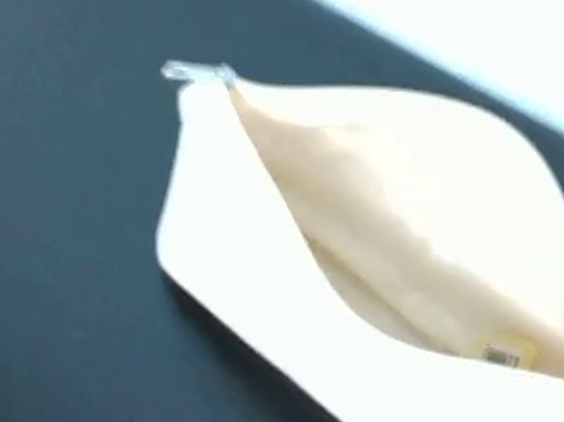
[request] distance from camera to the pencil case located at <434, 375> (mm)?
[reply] 363 millimetres
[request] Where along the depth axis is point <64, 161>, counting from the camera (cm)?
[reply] 50.9 centimetres
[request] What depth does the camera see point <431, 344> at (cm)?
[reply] 46.3 centimetres
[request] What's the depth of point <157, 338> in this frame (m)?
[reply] 0.462 metres
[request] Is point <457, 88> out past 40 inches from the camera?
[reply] no
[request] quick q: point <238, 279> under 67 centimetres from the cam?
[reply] yes
